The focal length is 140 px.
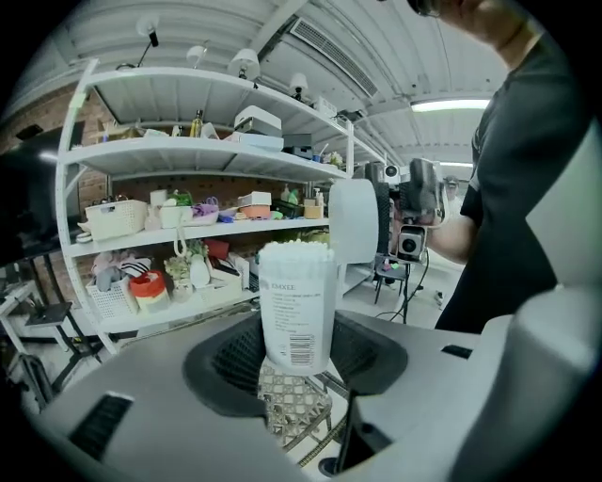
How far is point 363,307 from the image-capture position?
1535 mm

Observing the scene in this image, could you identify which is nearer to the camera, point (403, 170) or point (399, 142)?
point (403, 170)

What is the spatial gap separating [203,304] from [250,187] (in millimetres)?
1100

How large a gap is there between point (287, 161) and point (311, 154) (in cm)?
19.7

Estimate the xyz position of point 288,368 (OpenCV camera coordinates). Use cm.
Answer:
(-0.7, 9.9, 8.9)

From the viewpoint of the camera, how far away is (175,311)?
57.6 cm

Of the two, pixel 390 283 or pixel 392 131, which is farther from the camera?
pixel 392 131

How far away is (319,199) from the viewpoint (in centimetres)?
114.7

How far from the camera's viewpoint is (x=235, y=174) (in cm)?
113.0

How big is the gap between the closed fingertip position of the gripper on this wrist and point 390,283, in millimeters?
2422

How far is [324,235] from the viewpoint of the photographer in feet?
3.962

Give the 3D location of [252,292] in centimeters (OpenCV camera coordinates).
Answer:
(-27.6, 31.4, 81.8)

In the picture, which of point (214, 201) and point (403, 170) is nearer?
point (403, 170)

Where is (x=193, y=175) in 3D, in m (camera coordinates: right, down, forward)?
(-0.871, -0.546, 0.967)

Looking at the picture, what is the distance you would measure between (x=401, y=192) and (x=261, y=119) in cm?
91.2

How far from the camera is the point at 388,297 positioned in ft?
5.473

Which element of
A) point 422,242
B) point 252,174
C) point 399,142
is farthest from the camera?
point 399,142

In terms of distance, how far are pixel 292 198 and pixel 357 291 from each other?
156.7cm

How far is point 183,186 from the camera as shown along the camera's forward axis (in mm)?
942

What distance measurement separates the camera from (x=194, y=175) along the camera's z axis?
3.191 feet

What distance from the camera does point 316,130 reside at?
1.099 m

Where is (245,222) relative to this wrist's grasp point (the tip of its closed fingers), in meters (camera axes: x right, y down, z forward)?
(-0.288, -0.153, 0.630)

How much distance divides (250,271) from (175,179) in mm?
980

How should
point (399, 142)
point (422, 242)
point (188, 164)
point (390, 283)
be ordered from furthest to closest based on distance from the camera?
point (399, 142)
point (390, 283)
point (188, 164)
point (422, 242)

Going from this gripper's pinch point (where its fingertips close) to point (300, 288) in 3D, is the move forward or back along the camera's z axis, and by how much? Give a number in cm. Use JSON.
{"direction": "back", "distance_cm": 3.0}

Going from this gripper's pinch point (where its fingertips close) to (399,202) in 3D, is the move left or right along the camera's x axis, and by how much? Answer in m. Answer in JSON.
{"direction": "right", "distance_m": 0.123}

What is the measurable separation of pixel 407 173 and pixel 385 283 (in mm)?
2362
